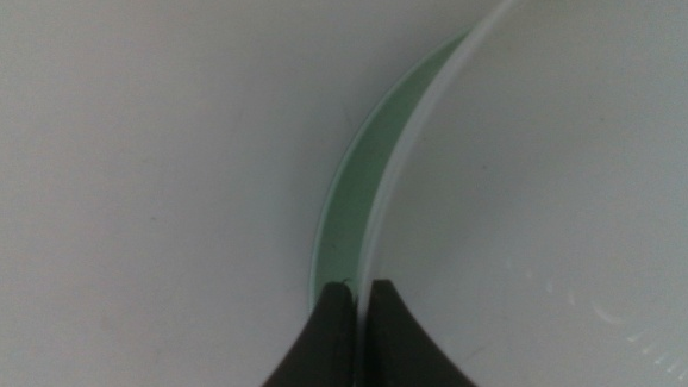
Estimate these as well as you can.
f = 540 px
pixel 311,176 or pixel 399,355 nearer to camera Of pixel 311,176 and pixel 399,355, the camera is closer to pixel 399,355.
Give me the depth of pixel 507,144. From the lens, pixel 507,144 is about 13.8 cm away.
Between pixel 471,179 and pixel 24,82, what's closest to the camera? Between pixel 471,179 and pixel 24,82, the one more in the foreground is pixel 471,179.
What's the z-distance of pixel 674,314 from the camera? Pixel 674,314 sits 15.5 cm from the camera.
Looking at this photo, what's the depth of pixel 512,359? From where the picture was taken, pixel 512,359 is about 15.0 cm away.
I'm wondering how far pixel 507,144 is from pixel 512,359. The vector from pixel 512,359 to pixel 507,144 has a length of 6.0 cm.
Estimate how far pixel 471,179 lies from pixel 24,82 in the physical scene. The segment joining pixel 24,82 and pixel 471,179 has a length of 13.3 cm.
Find the real distance, not the image one, between pixel 674,314 and pixel 311,176. As the crow flies, pixel 674,314 to pixel 311,176 is 11.7 cm.
